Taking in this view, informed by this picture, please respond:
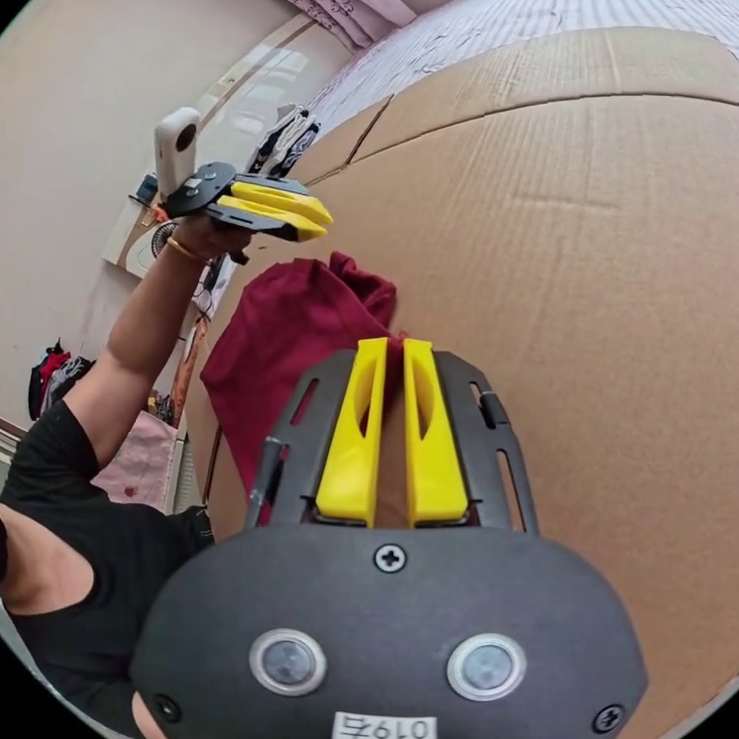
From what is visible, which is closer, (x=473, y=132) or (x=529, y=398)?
(x=529, y=398)

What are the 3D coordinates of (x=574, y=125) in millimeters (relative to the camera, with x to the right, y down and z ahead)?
(305, -363, 240)

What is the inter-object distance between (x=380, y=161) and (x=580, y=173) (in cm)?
55.4

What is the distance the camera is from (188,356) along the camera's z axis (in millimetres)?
2128

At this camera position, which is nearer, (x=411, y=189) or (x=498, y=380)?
(x=498, y=380)

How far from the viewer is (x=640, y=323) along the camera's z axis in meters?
0.173

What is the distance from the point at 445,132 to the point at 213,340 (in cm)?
136.6

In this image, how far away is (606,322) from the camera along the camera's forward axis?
199mm

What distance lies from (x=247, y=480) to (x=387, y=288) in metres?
0.534

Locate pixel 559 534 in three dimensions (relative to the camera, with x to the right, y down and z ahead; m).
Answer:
(0.162, 0.150, 0.186)

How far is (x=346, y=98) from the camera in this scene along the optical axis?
1.485m

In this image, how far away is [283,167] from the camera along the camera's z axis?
1629 millimetres

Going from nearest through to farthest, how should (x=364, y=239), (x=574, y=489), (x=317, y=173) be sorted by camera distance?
(x=574, y=489), (x=364, y=239), (x=317, y=173)

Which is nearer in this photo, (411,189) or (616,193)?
(616,193)

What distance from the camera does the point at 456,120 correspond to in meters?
0.442

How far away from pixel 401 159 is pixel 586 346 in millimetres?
602

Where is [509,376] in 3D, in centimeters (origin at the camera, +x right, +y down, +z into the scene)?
(14.4, 1.0, 26.5)

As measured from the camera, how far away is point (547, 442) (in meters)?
0.220

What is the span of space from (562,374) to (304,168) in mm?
1522

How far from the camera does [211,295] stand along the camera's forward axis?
6.080 feet

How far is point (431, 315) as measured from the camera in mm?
364

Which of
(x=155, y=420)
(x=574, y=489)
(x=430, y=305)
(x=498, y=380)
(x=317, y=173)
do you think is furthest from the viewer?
(x=155, y=420)

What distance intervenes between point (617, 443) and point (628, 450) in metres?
0.012
